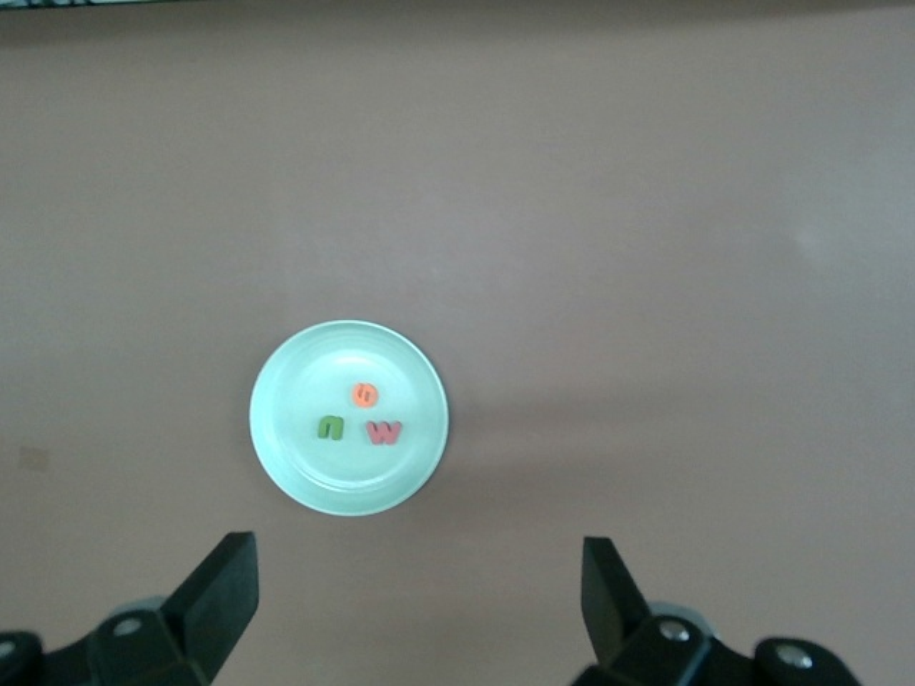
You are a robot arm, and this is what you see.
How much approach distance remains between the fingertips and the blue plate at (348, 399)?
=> 16 in
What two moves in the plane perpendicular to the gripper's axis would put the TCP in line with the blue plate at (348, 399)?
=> Left by 4 in, down by 2 in
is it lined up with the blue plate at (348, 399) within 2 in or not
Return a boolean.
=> False
